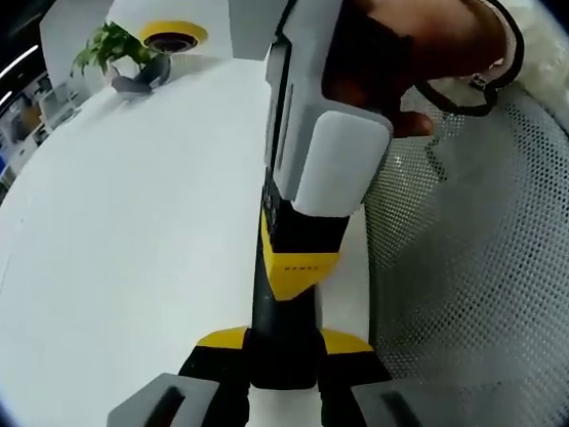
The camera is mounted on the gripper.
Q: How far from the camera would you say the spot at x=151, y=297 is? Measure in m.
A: Estimated at 0.131 meters.
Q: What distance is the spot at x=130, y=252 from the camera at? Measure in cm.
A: Its depth is about 15.3 centimeters.
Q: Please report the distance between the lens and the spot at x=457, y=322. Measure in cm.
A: About 9.0 centimeters.
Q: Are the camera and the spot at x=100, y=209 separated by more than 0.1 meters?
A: yes
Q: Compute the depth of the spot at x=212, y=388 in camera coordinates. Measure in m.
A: 0.052 meters.
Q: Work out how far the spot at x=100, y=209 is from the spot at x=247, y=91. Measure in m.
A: Just about 0.291 meters.
